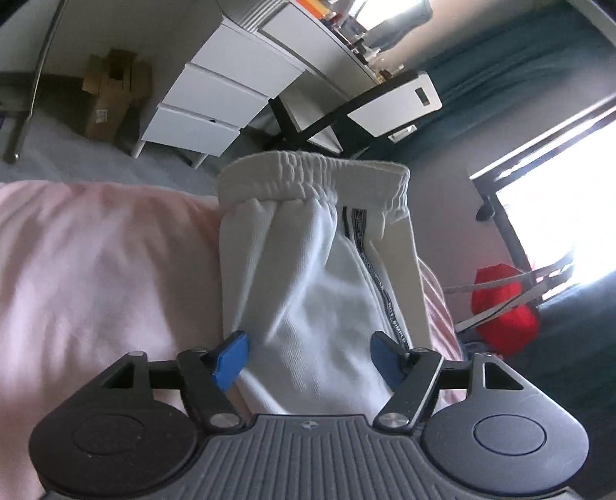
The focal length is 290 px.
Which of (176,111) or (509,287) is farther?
(509,287)

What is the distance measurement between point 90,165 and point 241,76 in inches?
23.69

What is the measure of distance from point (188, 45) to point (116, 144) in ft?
1.562

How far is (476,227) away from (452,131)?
613 millimetres

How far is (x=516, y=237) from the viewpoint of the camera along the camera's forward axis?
1.365 meters

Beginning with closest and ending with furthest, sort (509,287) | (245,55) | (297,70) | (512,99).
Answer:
(245,55)
(297,70)
(509,287)
(512,99)

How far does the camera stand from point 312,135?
43.00 inches

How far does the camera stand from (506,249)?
4.547 feet

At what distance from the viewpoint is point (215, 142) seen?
100.7 centimetres

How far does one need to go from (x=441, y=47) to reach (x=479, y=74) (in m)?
0.323

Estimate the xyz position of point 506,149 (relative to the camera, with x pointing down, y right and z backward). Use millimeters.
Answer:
(-727, 1205, -1385)

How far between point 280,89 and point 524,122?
60.42 inches

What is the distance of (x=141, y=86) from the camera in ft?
2.489

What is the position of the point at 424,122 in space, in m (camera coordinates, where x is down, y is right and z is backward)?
(-0.900, 0.710, -1.558)

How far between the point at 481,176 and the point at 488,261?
0.522 meters

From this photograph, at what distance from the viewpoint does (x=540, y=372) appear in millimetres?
1095

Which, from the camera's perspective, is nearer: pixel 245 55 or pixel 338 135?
pixel 245 55

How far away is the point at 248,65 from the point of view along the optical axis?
28.86 inches

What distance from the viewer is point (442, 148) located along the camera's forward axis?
1.602m

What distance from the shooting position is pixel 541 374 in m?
1.092

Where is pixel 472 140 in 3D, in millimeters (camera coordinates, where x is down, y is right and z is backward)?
(-790, 1012, -1495)

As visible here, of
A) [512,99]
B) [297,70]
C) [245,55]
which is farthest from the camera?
[512,99]

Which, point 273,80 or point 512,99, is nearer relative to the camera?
point 273,80
